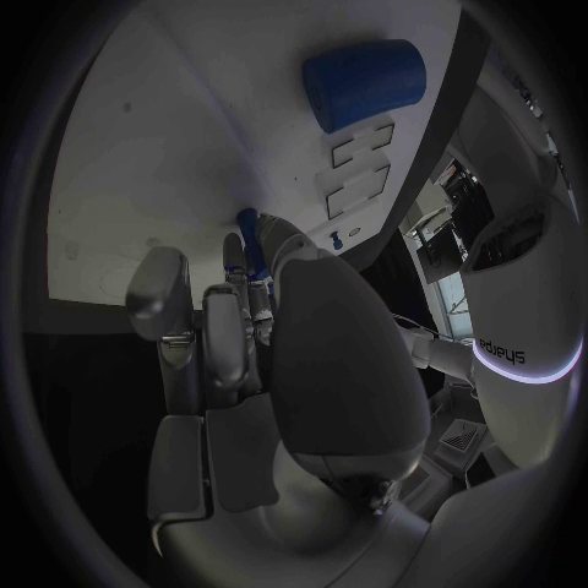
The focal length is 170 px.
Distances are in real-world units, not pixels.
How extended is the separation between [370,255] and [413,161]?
1.279 ft

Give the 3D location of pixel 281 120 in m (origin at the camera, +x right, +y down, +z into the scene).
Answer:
(-0.005, -0.082, 0.077)

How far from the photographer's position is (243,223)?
0.377 feet

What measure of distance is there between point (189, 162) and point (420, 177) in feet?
1.02

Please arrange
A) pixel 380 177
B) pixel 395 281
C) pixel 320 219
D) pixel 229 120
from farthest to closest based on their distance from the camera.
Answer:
pixel 395 281 → pixel 320 219 → pixel 380 177 → pixel 229 120

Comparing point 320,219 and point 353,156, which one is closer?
point 353,156

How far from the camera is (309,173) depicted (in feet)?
0.41

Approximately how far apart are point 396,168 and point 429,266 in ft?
5.99

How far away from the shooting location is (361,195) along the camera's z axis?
14.7cm

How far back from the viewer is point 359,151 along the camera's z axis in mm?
104

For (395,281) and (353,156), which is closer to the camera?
(353,156)

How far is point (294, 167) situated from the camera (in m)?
0.11

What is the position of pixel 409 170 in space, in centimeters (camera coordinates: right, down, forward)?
(16.5, -13.6, 16.8)

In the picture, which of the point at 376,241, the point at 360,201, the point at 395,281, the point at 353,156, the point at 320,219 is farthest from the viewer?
the point at 395,281

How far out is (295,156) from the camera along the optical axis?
0.344ft

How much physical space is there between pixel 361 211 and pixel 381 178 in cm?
8.1

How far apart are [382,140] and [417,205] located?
149.5 centimetres

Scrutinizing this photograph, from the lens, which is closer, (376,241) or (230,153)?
(230,153)

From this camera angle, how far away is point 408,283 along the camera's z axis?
4.046 ft

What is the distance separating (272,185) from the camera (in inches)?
4.77

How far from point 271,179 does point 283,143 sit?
0.087ft

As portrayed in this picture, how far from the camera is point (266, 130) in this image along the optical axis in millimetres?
80

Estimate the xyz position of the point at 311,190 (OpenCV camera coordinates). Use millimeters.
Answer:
(21, -79, 145)
